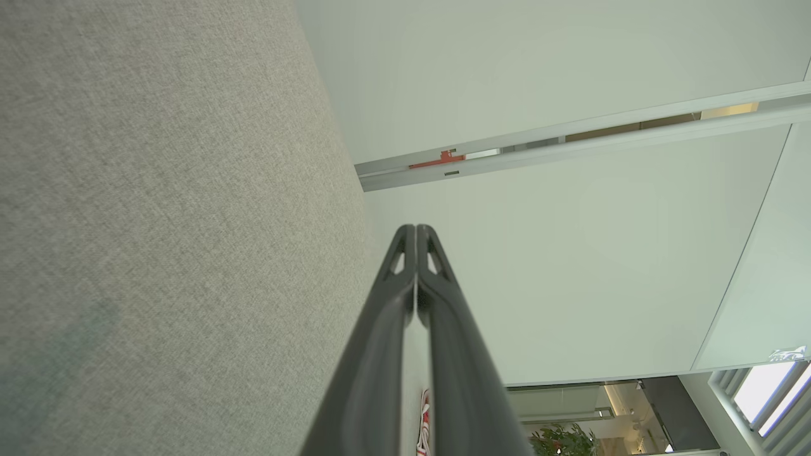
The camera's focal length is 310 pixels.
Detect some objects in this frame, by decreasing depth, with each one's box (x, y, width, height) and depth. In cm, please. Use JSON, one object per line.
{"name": "white cabinet", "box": [365, 125, 423, 260], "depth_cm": 86.7}
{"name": "white cabinet", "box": [297, 0, 514, 163], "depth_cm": 65.5}

